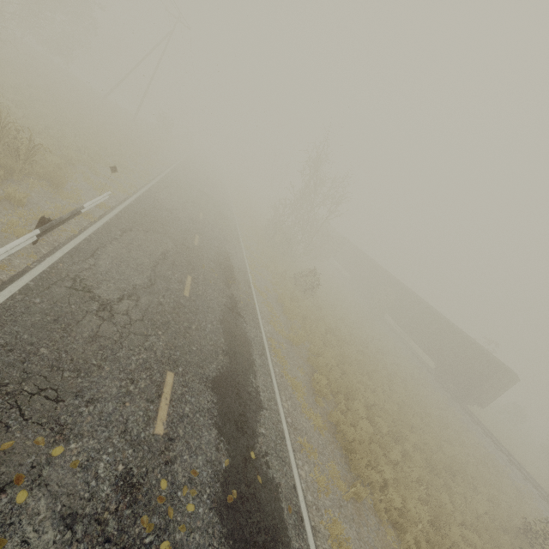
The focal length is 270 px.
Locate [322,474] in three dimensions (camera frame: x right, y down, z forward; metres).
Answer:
(1.30, 5.46, 7.49)

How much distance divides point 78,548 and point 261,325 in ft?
28.8

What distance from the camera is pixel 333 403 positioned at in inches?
433

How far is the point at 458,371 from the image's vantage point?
78.3ft

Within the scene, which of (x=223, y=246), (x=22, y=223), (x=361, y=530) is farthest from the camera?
(x=223, y=246)

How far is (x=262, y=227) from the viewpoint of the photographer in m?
29.4

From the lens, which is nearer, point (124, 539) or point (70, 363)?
point (124, 539)

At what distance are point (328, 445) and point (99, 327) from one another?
746cm

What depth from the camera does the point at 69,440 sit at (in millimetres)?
4230

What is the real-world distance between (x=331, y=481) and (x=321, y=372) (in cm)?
504

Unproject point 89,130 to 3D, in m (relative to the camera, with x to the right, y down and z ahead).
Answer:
(-11.96, -9.30, 17.77)

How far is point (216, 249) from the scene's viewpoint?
1570 cm

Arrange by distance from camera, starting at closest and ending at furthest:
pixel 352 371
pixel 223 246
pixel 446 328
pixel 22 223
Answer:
pixel 22 223 → pixel 352 371 → pixel 223 246 → pixel 446 328

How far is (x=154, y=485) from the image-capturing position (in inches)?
176

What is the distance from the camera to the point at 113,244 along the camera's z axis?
9.38 m

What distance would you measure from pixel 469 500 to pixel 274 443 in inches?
423

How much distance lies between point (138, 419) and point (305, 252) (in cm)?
2270

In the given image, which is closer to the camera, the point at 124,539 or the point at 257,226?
the point at 124,539

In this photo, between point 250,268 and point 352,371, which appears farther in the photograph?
point 250,268

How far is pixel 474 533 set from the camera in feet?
32.3

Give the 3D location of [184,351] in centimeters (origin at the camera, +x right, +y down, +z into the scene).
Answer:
(-243, 206, 738)

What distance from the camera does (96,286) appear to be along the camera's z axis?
729 centimetres
